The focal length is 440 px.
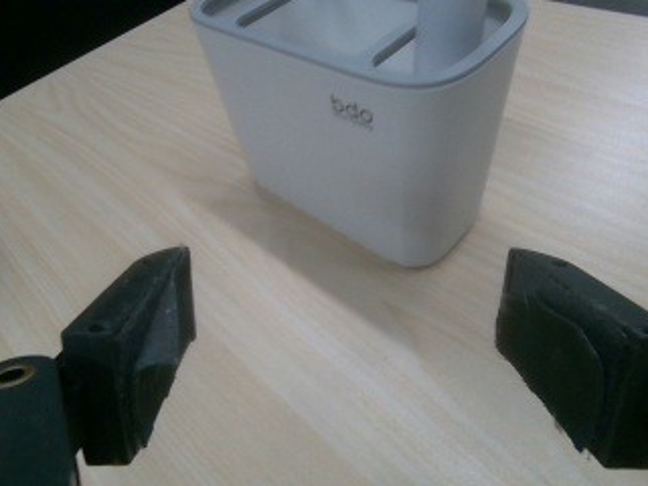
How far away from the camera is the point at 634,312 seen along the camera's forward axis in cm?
7.2

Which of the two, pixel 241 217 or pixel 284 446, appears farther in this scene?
pixel 241 217

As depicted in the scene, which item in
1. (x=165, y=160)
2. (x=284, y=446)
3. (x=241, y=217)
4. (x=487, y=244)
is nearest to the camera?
(x=284, y=446)

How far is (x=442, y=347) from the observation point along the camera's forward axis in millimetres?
210

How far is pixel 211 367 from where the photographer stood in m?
0.217

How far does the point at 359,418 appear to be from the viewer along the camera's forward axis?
194 mm

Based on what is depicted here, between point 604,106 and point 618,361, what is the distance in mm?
295

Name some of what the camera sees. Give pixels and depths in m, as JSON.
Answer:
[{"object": "holder", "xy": [363, 130], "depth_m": 0.174}, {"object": "handle", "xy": [450, 31], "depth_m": 0.155}]

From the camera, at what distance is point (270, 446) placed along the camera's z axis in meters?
0.191

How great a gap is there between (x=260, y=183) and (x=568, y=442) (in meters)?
0.210

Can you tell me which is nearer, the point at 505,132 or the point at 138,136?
the point at 505,132

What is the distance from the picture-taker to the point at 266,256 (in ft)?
0.840

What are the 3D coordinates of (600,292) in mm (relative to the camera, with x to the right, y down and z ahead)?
(48, 9, 78)

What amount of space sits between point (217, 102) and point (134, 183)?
10.2 cm

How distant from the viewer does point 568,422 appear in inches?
3.07

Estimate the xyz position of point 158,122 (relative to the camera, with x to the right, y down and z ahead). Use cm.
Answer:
(-13.6, -9.9, 35.4)

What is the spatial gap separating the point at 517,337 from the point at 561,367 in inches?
0.50

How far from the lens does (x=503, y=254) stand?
23.8cm
